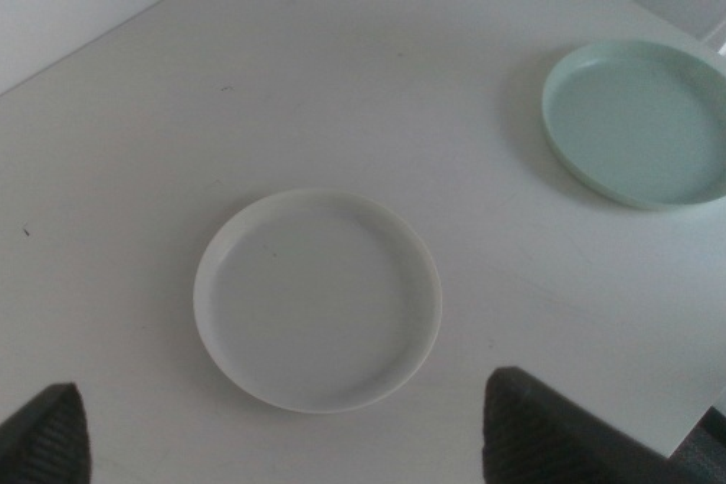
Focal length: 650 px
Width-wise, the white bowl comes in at 190mm.
